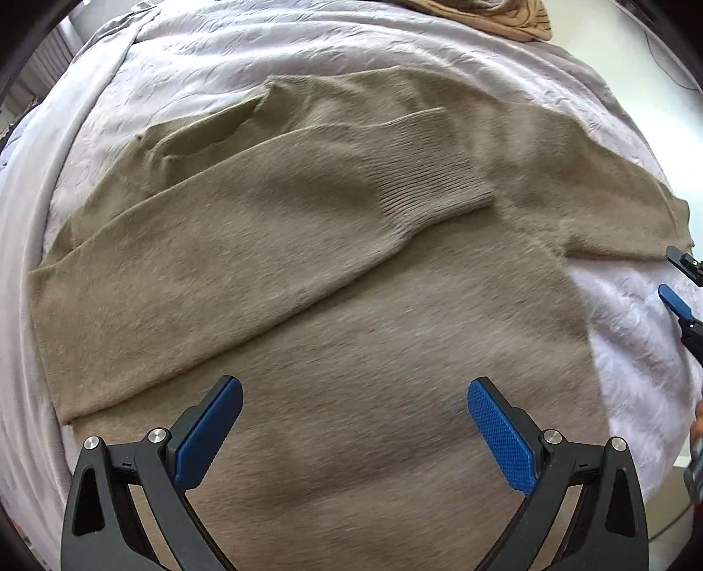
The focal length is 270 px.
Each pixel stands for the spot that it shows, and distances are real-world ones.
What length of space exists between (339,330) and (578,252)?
200 mm

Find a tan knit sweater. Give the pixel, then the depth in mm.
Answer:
(352, 316), 143 mm

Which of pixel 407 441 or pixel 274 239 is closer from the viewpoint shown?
pixel 407 441

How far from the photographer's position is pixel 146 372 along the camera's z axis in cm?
13.1

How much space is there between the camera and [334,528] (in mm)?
105

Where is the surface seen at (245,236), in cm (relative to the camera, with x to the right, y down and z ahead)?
(-6.9, -4.0, 16.3)

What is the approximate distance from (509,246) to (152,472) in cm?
21.4

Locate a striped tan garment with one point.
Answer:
[496,18]

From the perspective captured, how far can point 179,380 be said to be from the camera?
0.134 metres

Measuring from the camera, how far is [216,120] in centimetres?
16.0

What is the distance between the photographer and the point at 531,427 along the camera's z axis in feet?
0.217

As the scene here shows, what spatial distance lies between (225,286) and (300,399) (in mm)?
81

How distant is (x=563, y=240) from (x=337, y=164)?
0.596ft

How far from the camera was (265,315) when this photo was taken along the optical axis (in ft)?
0.468

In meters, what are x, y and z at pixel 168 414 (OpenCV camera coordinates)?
(-0.112, 0.071, 0.127)

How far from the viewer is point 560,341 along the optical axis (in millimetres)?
145

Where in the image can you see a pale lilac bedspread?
[220,57]

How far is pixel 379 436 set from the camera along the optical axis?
12.4cm

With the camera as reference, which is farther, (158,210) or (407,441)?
(158,210)
